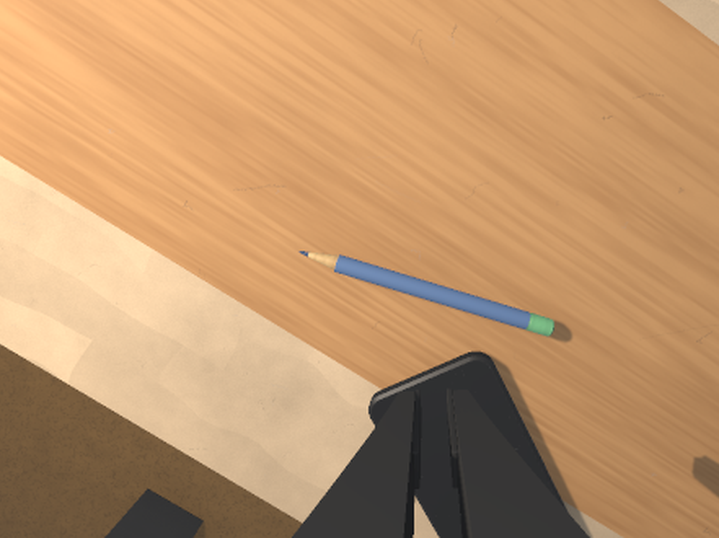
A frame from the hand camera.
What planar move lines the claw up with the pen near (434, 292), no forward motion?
0.1 inches to the right, then 0.2 inches up.

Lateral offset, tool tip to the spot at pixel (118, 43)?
5.6 inches to the left.

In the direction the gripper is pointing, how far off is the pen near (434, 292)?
About 3.3 inches.

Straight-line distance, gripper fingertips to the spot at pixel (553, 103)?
About 5.5 inches.

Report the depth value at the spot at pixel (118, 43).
About 7.4 inches.

